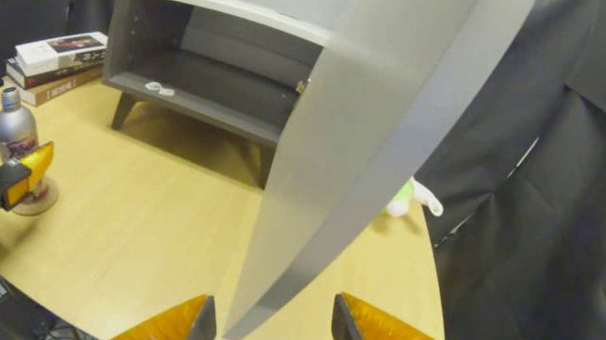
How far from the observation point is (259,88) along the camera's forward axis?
0.58 meters

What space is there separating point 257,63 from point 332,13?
21.6 cm

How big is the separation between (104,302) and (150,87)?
347 millimetres

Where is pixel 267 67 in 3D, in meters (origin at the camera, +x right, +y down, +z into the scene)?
(-0.077, -0.269, 0.657)

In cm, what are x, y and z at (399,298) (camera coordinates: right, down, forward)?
(15.9, 22.8, 42.7)

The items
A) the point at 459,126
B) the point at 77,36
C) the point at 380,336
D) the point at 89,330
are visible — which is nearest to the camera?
the point at 380,336

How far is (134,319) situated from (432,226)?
1.06m

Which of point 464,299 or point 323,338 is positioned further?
point 464,299

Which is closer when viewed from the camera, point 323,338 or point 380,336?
point 380,336

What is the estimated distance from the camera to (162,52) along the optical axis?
21.12 inches

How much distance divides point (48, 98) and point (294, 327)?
25.12 inches

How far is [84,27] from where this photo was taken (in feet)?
2.08

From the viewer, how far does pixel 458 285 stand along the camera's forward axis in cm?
92.1

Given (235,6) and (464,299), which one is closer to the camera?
(235,6)

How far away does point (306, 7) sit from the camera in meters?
0.56

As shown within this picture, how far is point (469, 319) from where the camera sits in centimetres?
80.7

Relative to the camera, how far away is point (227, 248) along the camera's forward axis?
0.38 meters

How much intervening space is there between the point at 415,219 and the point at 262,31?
58.0 centimetres

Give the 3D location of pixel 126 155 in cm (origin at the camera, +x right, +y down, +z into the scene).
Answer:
(-28.3, -2.9, 42.8)

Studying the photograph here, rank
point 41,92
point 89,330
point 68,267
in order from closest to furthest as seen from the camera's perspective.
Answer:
point 89,330, point 68,267, point 41,92

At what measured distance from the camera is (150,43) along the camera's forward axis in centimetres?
46.0

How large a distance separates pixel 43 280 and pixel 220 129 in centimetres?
46.3

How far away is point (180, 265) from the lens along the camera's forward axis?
1.067 feet
